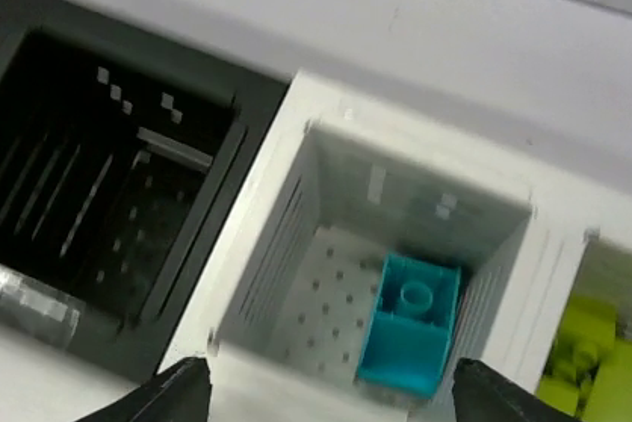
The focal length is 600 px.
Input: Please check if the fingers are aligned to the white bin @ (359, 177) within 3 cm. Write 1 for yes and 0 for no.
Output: 1
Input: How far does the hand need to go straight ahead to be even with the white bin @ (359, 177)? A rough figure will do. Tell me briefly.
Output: Estimated 9 cm.
